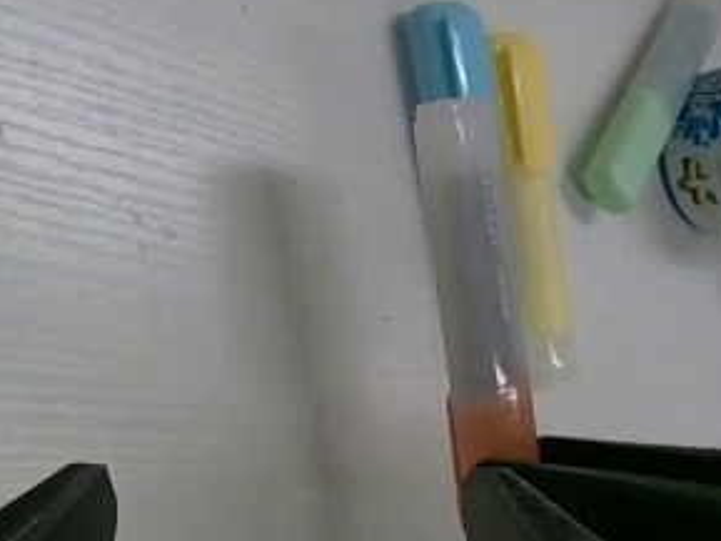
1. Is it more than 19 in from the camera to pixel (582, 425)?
nope
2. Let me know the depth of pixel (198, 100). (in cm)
26.2 cm
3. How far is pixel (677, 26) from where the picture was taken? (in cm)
38.8 cm
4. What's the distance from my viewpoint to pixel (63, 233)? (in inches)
9.3 in
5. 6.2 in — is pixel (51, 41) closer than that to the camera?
nope
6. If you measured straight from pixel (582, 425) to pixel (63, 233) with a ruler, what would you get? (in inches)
8.1 in
